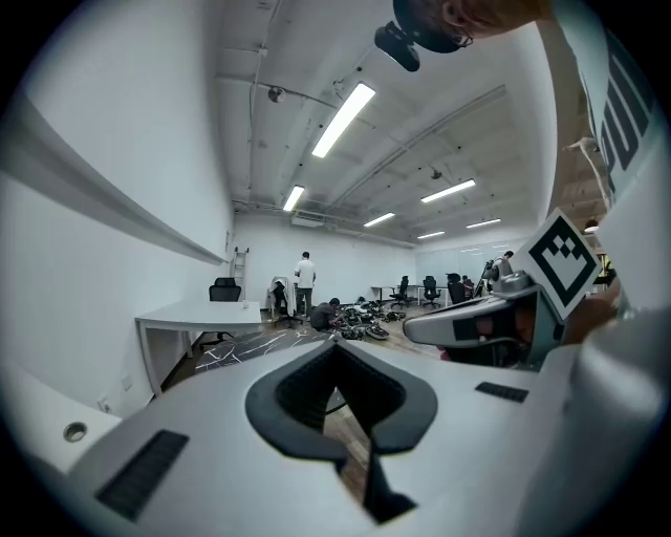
Q: Distance of point (438, 251) from the lens (metres)?
A: Around 5.62 m
Q: What distance separates point (329, 207) from the camera (metres)?
A: Around 4.80 m
Q: Of point (273, 336) and point (306, 245), which is a longer way from the camera?
A: Point (306, 245)
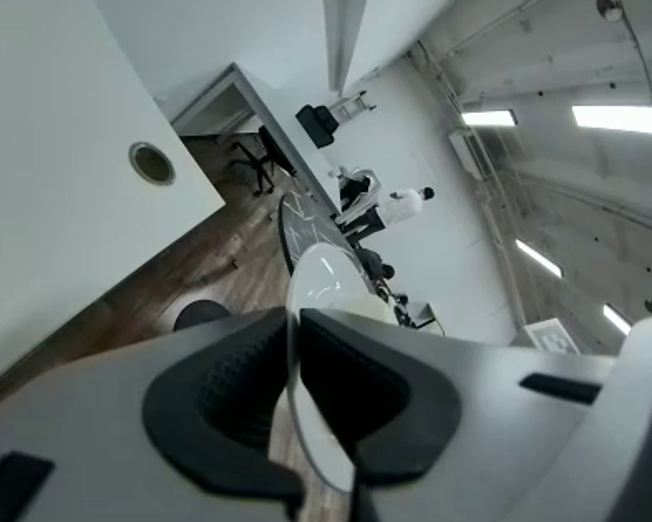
Q: Distance of point (485, 222) from the lens (metres)?
A: Around 5.05 m
Q: What distance separates point (243, 194) from the camera (metres)?
A: Around 2.00 m
Q: Of point (481, 171) and point (432, 48), which is a longer way from the camera?
A: Point (481, 171)
